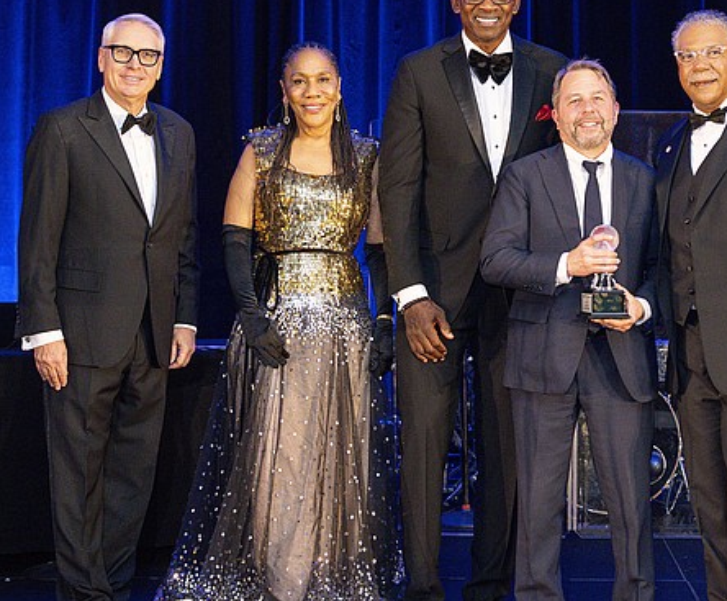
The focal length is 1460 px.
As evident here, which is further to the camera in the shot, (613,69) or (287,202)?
(613,69)

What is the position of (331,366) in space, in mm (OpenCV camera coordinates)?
(-87, 178, 3978)

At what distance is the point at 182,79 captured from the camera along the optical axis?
25.8 ft

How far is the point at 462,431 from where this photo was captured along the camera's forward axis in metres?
5.92

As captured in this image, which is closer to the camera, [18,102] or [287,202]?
[287,202]

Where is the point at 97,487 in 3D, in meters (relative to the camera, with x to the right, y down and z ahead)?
(-0.73, 0.51, 4.03)

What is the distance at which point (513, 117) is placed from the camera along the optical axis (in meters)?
3.98

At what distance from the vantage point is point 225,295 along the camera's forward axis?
7916mm

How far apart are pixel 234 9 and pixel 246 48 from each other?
0.74ft

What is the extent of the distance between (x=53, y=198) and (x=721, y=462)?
1886 mm

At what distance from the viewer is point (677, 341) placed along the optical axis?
147 inches

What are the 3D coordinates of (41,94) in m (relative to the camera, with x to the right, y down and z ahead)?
(-1.77, -1.14, 8.06)

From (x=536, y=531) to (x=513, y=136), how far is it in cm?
107

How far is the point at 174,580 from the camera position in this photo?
405 centimetres

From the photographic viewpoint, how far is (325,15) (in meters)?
7.89

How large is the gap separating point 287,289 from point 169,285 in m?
0.34

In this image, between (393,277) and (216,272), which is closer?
(393,277)

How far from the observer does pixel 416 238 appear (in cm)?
394

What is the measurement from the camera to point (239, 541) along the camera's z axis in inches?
158

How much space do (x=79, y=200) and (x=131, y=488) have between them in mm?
815

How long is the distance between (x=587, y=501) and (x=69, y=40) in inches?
160
